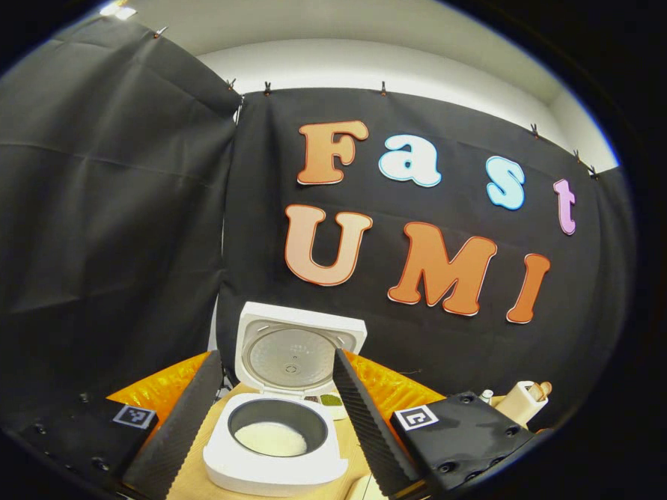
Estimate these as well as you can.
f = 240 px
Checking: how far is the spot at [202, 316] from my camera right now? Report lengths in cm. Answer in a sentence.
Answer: From the viewpoint of this photo, the spot at [202, 316] is 90.4 cm away.
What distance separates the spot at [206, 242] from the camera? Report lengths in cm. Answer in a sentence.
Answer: From the lens, the spot at [206, 242] is about 88.4 cm away.
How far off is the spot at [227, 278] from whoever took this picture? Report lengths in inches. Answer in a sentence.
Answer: The spot at [227, 278] sits 39.0 in from the camera.
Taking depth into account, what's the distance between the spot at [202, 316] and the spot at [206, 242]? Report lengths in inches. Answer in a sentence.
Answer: distance from the spot at [202, 316] to the spot at [206, 242] is roughly 15.2 in
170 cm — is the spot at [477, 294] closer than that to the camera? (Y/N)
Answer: Y
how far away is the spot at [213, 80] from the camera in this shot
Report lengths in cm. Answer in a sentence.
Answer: The spot at [213, 80] has a depth from the camera of 67.8 cm.
